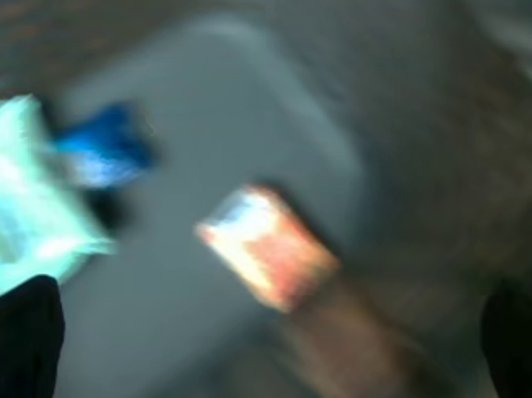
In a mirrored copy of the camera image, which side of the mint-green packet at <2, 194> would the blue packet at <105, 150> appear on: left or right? left
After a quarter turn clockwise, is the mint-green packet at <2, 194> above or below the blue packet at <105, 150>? above
